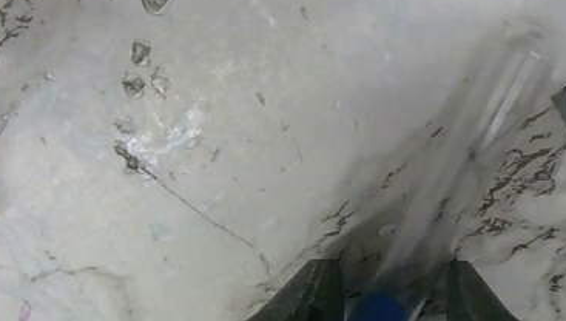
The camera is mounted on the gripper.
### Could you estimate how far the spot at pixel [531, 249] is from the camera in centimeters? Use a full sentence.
The camera sees the spot at pixel [531, 249] at a depth of 14.1 centimeters.

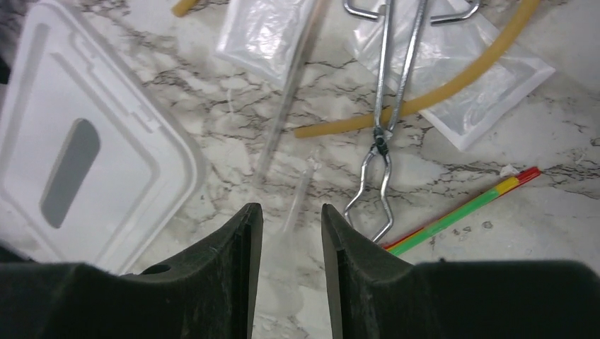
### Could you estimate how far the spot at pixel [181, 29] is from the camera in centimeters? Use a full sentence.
The camera sees the spot at pixel [181, 29] at a depth of 23.2 centimeters.

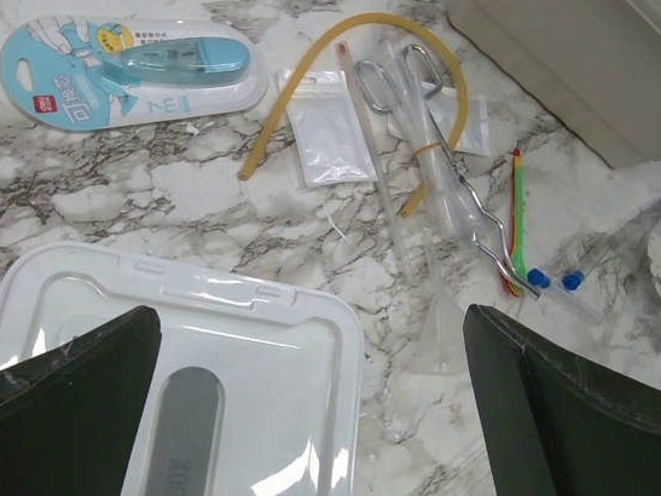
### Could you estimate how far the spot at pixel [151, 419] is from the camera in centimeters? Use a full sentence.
The camera sees the spot at pixel [151, 419] at a depth of 28.5 centimeters.

